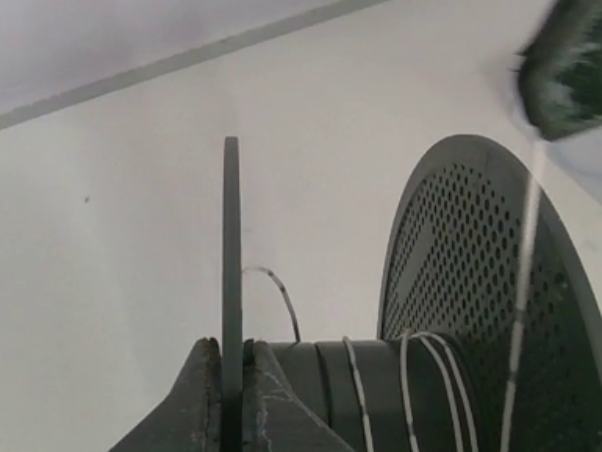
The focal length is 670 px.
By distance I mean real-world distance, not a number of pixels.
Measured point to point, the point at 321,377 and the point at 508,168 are 7 cm apart.
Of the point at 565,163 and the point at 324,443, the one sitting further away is the point at 565,163.
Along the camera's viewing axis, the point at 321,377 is 18 cm out.
